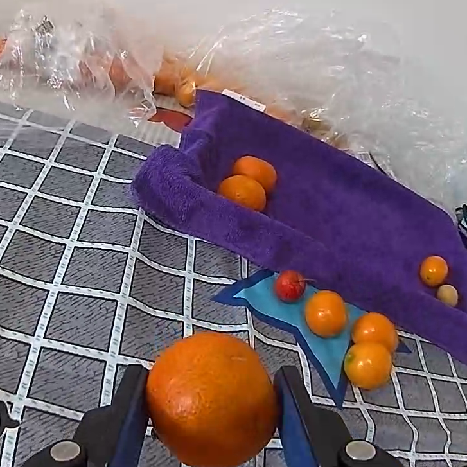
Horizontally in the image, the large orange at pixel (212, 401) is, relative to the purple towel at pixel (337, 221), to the left.
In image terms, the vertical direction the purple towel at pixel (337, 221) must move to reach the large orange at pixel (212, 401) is down.
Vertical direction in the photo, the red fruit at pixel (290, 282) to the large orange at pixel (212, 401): down.
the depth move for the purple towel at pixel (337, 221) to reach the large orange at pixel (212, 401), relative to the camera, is closer
